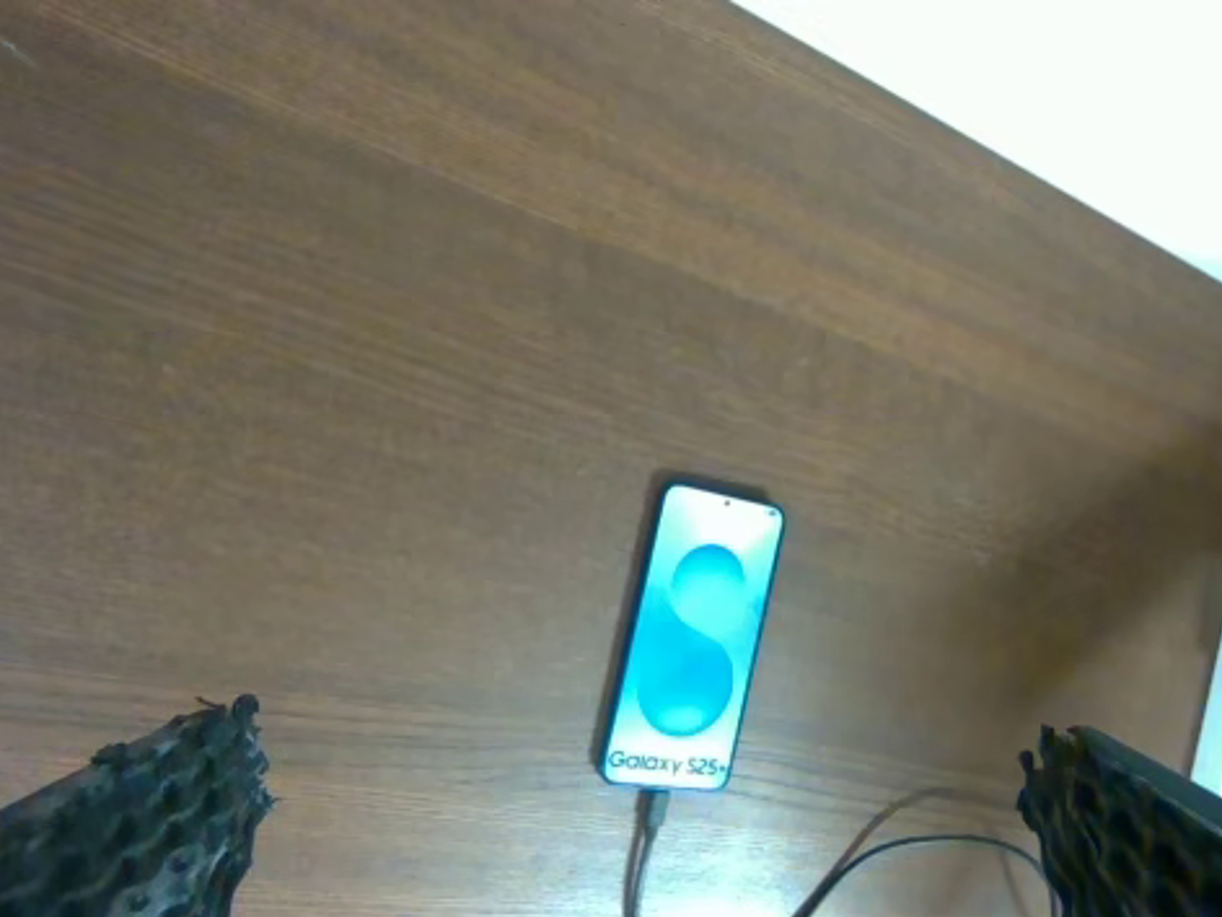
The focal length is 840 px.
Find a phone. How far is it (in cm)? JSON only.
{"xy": [715, 542], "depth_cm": 44.6}
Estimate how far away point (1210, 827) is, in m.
0.071
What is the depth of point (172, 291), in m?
0.346
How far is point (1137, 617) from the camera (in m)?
0.605
